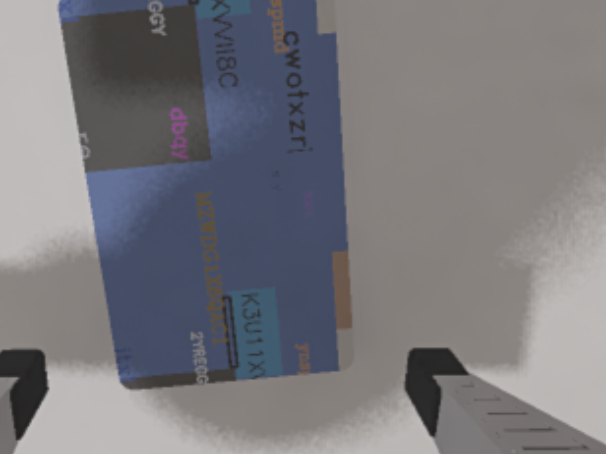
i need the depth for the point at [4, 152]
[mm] Maybe 101 mm.
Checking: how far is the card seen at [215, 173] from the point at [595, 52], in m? Straight line: 0.081 m.
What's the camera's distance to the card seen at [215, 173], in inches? I'd estimate 4.2 in.
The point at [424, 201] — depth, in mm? It's about 115 mm away.
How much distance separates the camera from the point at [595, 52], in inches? 4.4 in.
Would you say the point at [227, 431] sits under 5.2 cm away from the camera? No
